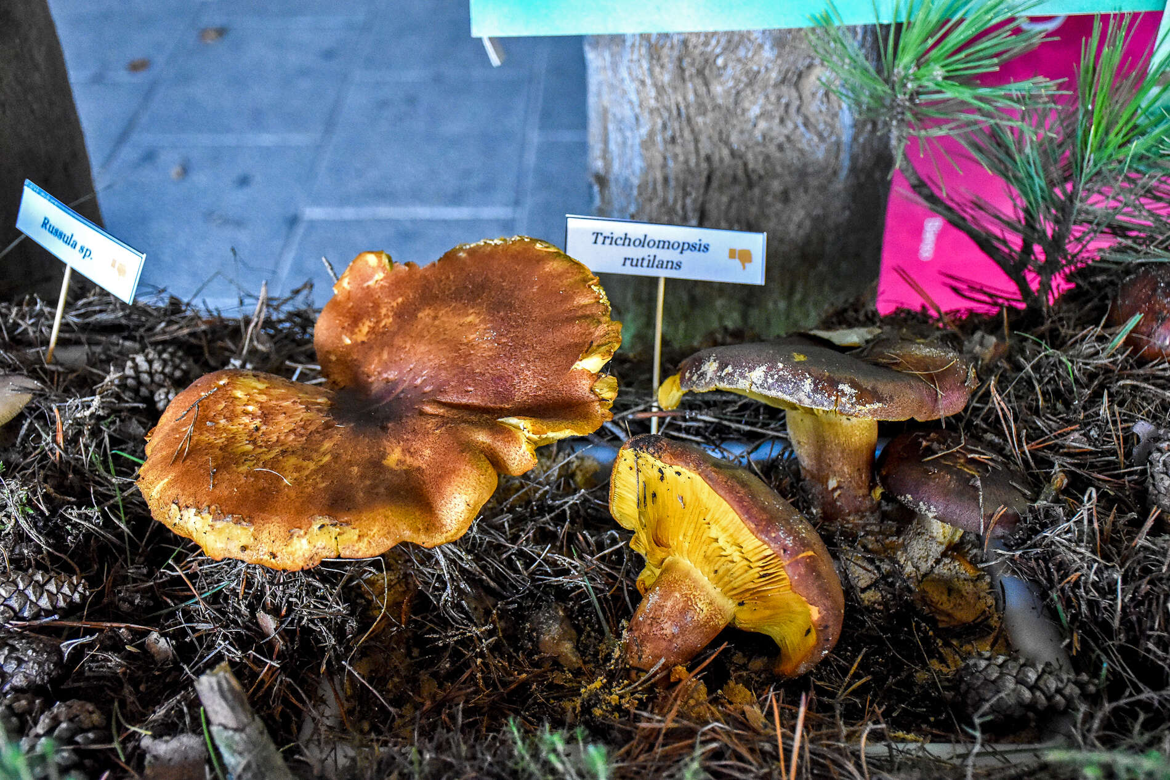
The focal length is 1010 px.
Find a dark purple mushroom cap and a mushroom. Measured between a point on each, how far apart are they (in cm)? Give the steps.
Dark purple mushroom cap: pixel (832, 378), depth ≈ 31.3 cm
Mushroom: pixel (391, 409), depth ≈ 35.0 cm
Offset in the image plane ≈ 14.5 cm
Depth offset = 35.0 - 31.3 = 3.7 cm
Distance = sqrt(offset in the image plane^2 + depth offset^2) = sqrt(14.5^2 + 3.7^2) = 15.0 cm
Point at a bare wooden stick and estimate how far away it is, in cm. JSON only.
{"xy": [657, 349], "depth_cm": 43.1}
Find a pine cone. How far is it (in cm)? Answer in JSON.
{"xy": [1018, 689], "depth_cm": 31.8}
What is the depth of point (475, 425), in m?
0.328
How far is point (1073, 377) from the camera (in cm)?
39.6
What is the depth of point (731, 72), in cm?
49.4
